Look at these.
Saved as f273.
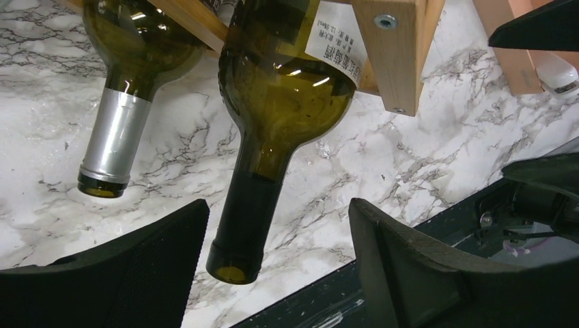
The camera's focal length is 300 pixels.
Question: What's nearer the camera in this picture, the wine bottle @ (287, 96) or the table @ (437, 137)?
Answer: The wine bottle

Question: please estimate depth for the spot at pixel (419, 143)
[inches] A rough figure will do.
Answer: Approximately 16 inches

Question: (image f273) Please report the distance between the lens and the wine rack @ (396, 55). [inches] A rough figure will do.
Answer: Approximately 4 inches

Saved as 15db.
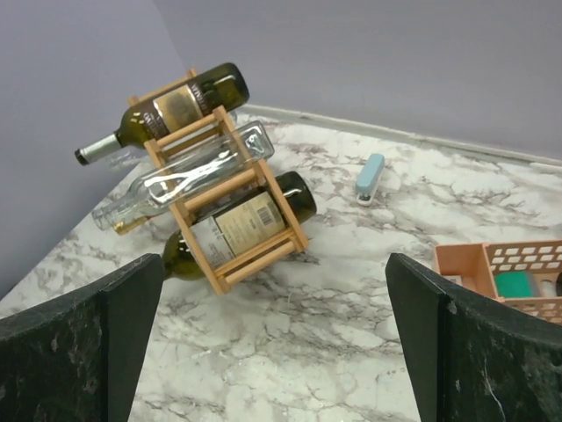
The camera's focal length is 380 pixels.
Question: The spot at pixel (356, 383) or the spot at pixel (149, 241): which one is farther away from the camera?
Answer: The spot at pixel (149, 241)

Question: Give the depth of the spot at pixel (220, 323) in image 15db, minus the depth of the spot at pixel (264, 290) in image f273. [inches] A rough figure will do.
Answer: 10 inches

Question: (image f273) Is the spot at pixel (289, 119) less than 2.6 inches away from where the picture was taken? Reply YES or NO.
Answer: NO

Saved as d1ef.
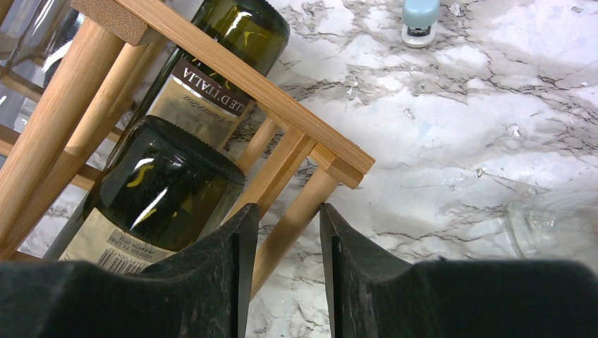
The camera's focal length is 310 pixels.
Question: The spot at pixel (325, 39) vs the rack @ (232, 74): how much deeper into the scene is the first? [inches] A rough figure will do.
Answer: Approximately 8 inches

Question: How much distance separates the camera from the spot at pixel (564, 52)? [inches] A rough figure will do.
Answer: Approximately 10 inches

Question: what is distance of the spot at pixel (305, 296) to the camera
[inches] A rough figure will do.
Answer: Approximately 12 inches

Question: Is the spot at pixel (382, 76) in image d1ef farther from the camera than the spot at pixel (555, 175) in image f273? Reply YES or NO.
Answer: YES

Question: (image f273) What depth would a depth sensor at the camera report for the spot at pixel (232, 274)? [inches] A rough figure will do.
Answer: Approximately 6 inches

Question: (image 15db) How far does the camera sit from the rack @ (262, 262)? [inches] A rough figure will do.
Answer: Approximately 19 inches

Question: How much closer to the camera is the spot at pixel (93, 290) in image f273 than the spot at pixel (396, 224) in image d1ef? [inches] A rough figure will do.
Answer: 9 inches

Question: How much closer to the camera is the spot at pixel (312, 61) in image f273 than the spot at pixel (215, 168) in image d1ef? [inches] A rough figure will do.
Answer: 1 inch

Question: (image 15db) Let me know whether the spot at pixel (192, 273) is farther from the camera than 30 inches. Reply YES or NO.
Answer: NO

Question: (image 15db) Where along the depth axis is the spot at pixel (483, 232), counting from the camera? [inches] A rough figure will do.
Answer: Approximately 24 inches

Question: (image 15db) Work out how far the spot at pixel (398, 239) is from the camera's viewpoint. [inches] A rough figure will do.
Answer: Approximately 25 inches

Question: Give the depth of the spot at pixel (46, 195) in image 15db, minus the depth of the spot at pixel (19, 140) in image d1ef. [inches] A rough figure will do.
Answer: 28 inches

